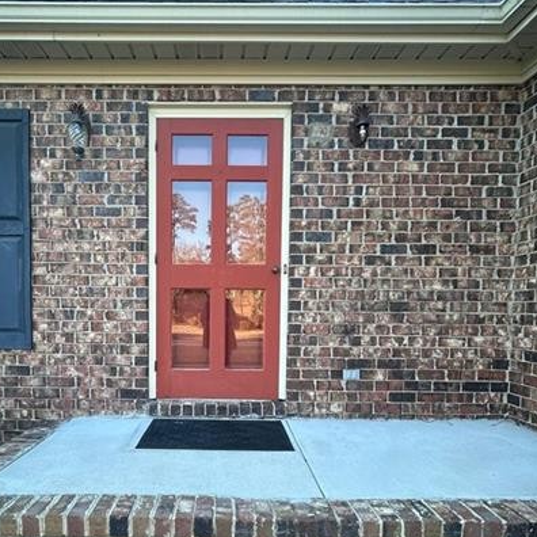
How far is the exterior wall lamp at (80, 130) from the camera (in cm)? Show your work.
Endpoints: (79, 103), (79, 158)
Real size ~ 36.7 cm
Size in the image = 158 - 103 = 55 px
Focal length ~ 490 px
Distance = focal length * real size / size in the image = 490 * 36.7 / 55 = 327.0 cm
